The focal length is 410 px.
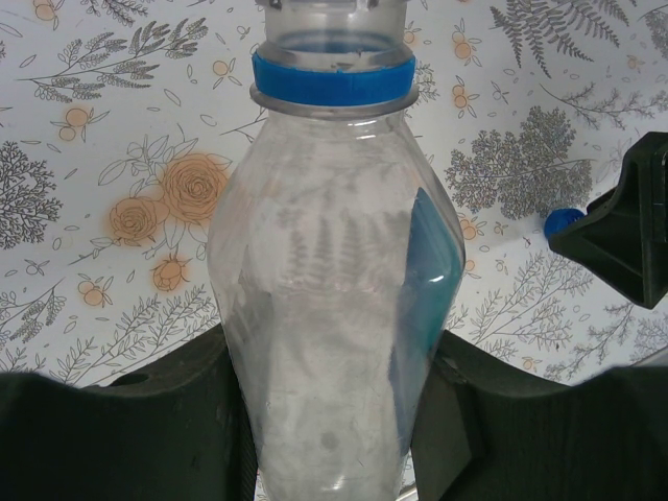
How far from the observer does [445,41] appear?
0.962 ft

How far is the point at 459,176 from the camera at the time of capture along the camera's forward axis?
301 millimetres

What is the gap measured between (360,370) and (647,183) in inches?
7.43

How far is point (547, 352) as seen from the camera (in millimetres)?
327

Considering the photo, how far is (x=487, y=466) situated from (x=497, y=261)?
0.884ft

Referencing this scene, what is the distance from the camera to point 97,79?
0.241m

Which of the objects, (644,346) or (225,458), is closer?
(225,458)

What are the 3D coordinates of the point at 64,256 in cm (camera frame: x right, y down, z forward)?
(-15.9, 0.3, 24.2)

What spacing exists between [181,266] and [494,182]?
23.2 centimetres

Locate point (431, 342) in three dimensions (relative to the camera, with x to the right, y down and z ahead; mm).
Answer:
(23, 20, 91)

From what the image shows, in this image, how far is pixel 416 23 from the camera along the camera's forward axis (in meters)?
0.287

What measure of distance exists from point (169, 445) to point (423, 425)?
0.058 metres

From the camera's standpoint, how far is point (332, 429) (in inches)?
3.64

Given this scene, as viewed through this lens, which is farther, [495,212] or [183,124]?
[495,212]

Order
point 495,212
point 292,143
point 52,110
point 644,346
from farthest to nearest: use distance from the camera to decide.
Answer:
point 644,346
point 495,212
point 52,110
point 292,143

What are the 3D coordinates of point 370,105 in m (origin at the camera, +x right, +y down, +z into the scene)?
(0.007, -0.026, 0.072)

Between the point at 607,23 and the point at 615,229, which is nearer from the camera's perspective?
the point at 615,229

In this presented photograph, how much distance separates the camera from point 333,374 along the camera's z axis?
8.5cm

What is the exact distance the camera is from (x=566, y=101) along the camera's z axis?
32.0cm

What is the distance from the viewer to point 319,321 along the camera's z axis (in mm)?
81

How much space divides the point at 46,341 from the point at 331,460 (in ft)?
0.731

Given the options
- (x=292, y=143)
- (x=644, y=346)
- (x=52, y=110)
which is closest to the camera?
(x=292, y=143)

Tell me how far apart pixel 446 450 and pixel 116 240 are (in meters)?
0.232
